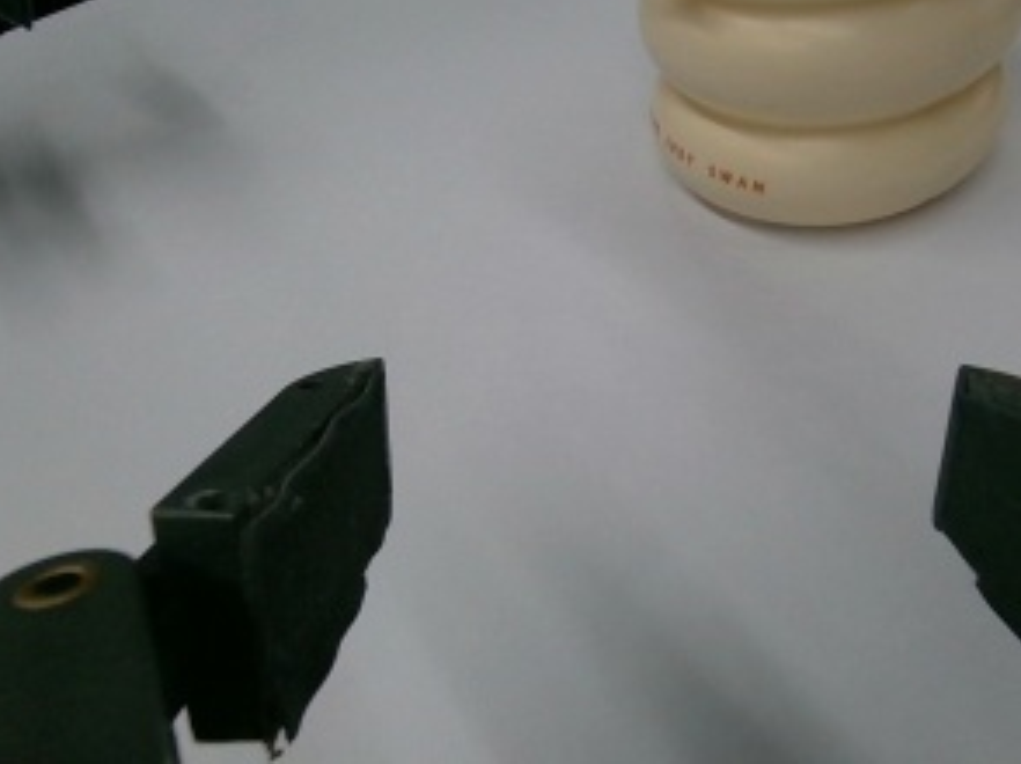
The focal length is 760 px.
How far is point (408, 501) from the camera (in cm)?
18.1
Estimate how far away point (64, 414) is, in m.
0.227
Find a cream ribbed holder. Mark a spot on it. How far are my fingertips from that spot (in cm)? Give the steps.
Where the fingertips would meet: pixel (649, 390), depth ≈ 11.2 cm
Cream ribbed holder: pixel (828, 36), depth ≈ 17.1 cm
Ahead = object depth - fingertip depth = 17.1 - 11.2 = 5.9 cm
Right of the fingertips ≈ 4.6 cm
Down from the fingertips ≈ -7.7 cm
Distance = √(ahead² + right² + down²) = √(5.9² + 4.6² + (-7.7)²) = 10.7 cm
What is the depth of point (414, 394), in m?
0.203
